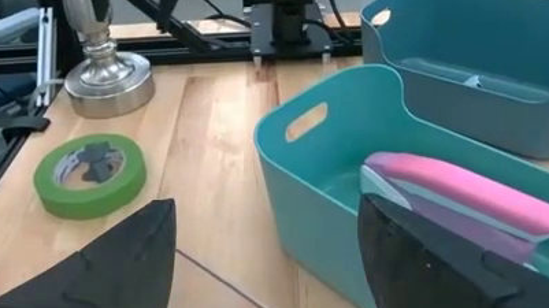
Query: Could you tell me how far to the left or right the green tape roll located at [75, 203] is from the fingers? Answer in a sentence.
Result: The side-to-side move that centers the gripper on the green tape roll located at [75, 203] is 166 mm to the left.
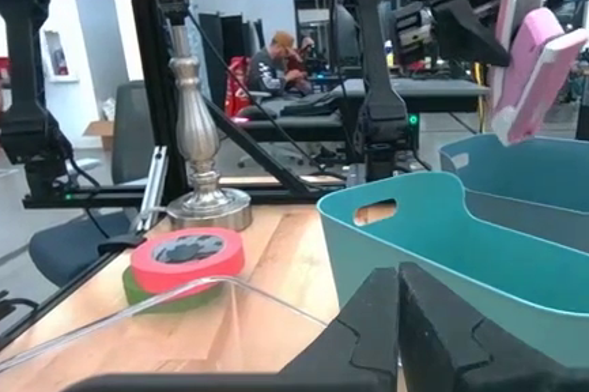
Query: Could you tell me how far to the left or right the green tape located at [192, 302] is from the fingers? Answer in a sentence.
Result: The side-to-side move that centers the gripper on the green tape located at [192, 302] is 187 mm to the left.
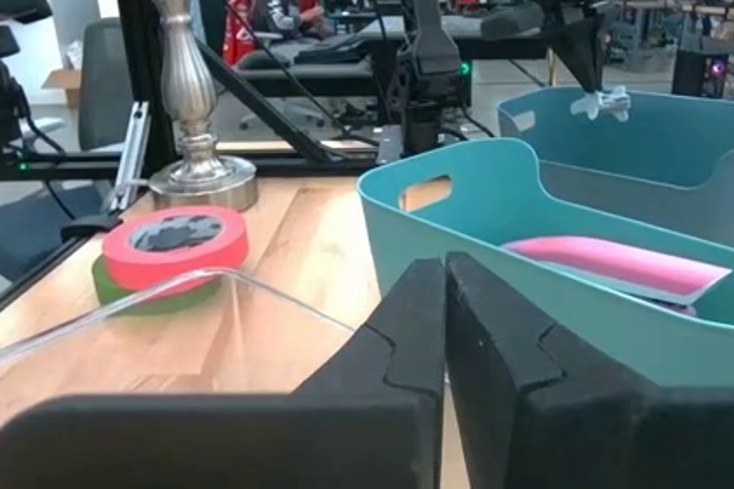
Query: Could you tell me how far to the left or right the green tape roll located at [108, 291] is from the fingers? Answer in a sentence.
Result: The side-to-side move that centers the gripper on the green tape roll located at [108, 291] is 241 mm to the left.
